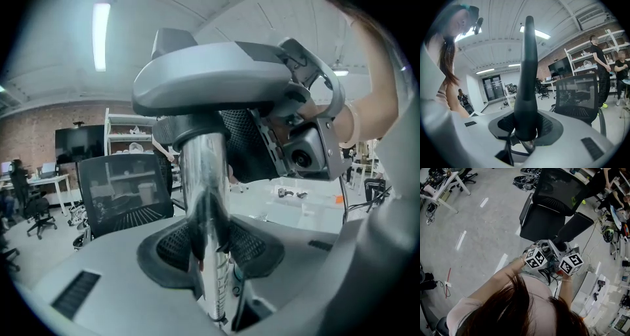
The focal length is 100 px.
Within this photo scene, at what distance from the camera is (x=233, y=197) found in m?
2.318

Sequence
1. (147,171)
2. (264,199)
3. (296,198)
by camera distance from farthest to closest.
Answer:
1. (264,199)
2. (296,198)
3. (147,171)

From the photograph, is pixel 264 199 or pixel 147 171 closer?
pixel 147 171

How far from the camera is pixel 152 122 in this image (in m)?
2.447

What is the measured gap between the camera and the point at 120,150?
2.151m

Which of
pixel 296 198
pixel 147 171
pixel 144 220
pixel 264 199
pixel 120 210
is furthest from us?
pixel 264 199

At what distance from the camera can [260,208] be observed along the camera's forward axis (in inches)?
67.00

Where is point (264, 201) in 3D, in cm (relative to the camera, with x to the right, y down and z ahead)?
(120.2, 76.6, 196.5)

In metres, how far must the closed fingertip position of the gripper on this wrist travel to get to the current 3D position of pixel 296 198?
1.549

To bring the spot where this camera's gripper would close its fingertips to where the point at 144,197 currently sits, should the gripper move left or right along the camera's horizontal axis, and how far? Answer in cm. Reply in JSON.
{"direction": "left", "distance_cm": 41.4}

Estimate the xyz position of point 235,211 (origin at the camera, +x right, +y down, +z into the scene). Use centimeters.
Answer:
(47.5, 82.0, 170.8)

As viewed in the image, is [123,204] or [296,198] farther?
[296,198]

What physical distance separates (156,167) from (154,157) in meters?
0.082

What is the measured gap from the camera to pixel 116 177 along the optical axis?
0.456 metres

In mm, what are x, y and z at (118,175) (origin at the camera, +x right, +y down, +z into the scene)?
(-531, 51, 470)

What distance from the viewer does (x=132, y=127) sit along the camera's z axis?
232.6cm

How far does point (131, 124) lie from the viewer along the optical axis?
2221 millimetres

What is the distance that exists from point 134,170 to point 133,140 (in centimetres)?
249.7

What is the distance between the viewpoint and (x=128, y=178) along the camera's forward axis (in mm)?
511

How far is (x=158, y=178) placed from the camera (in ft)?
2.105

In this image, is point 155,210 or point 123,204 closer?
point 123,204

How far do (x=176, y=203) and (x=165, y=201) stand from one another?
0.236 feet

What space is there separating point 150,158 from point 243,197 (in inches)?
86.20

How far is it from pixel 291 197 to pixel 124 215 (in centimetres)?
179.5

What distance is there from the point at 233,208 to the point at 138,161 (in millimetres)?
1775

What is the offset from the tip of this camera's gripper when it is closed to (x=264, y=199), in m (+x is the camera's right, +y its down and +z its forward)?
(1.278, 0.696, 1.975)
